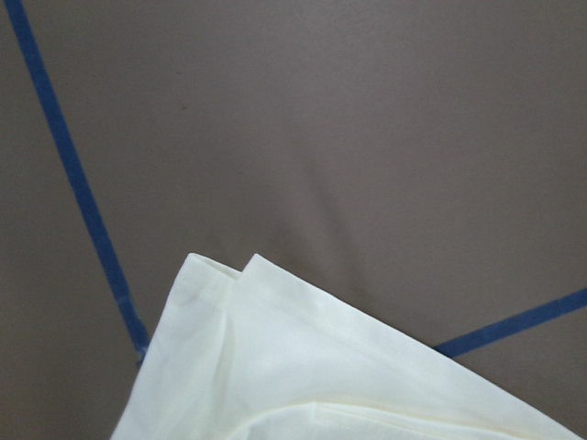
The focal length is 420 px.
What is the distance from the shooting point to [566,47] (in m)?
0.25

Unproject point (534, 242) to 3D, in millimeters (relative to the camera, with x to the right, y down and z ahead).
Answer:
(138, 14, 243)

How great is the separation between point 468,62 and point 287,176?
125 millimetres

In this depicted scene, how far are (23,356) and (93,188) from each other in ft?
0.34

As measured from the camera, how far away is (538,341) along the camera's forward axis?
0.24 metres

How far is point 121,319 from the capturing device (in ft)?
0.80

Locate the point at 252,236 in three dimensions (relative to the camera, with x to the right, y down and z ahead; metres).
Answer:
(-0.024, 0.011, 0.244)

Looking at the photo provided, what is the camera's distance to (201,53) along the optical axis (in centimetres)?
25.0

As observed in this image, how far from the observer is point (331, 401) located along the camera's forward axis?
229 millimetres

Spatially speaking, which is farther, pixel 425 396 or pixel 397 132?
pixel 397 132

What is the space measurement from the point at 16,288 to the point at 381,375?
21.3cm

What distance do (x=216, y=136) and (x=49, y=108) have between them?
0.329ft

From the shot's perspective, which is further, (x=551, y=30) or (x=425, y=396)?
(x=551, y=30)

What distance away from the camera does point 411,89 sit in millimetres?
248

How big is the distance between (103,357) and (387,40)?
24.7cm

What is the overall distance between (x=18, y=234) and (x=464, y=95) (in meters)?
0.27

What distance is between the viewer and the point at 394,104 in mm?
248

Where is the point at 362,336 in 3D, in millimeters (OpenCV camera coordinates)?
(37, 64, 229)

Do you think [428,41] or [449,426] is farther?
[428,41]

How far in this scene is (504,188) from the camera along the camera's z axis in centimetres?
24.5

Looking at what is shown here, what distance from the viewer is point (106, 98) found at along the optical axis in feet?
0.82
